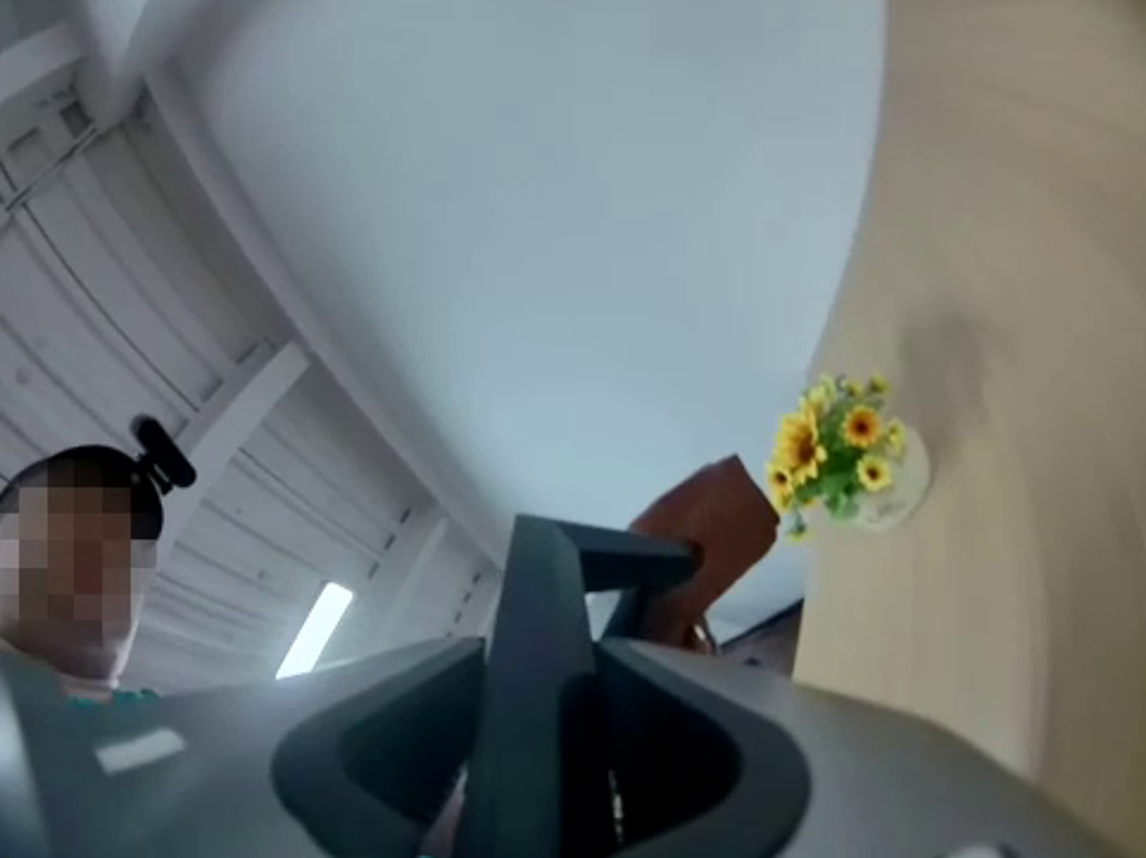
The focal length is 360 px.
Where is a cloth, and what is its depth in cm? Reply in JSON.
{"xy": [707, 531], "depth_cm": 18.5}
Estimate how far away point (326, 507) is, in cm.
202.9
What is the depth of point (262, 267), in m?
1.026
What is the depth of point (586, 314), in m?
0.920
